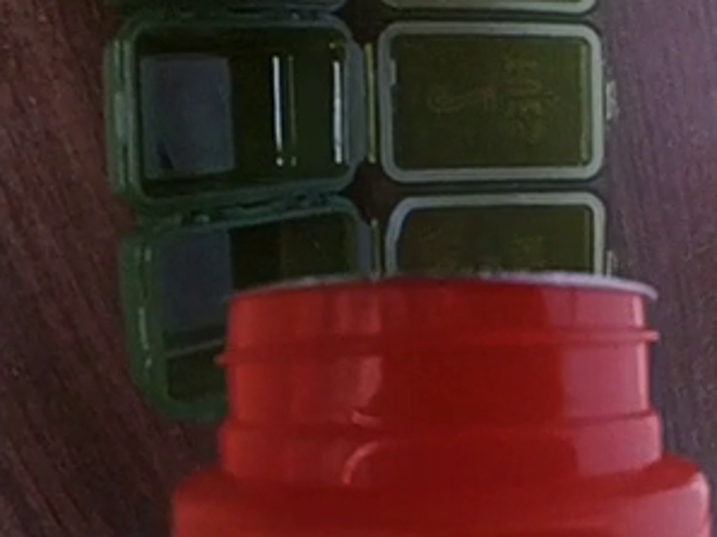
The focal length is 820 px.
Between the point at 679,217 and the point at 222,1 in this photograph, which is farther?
the point at 679,217

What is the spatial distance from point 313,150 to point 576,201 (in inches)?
1.81

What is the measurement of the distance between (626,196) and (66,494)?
14.1cm

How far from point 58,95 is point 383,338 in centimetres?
9.0

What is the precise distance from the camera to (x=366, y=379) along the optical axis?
61 mm

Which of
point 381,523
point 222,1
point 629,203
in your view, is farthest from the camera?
point 629,203

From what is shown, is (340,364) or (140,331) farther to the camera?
(140,331)

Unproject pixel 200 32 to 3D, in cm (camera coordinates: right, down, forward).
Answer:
(-2.5, -3.7, 12.2)

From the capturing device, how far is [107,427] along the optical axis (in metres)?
0.136

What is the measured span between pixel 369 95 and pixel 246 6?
2.4cm

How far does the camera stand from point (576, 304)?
6.3 centimetres

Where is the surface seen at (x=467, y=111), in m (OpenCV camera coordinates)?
(0.018, -0.026, 0.133)

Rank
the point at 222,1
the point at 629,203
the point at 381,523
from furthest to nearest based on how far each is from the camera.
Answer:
the point at 629,203 > the point at 222,1 > the point at 381,523

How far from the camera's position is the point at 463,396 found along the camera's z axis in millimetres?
60

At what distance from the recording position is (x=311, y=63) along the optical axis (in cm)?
12.8

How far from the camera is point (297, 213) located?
0.428 feet

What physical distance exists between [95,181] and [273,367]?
3.09 inches

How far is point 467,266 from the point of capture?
138 mm

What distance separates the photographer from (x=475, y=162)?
0.135 m

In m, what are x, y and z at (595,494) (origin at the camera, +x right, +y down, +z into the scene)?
(0.018, 0.017, 0.059)

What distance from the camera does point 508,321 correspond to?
0.061 metres
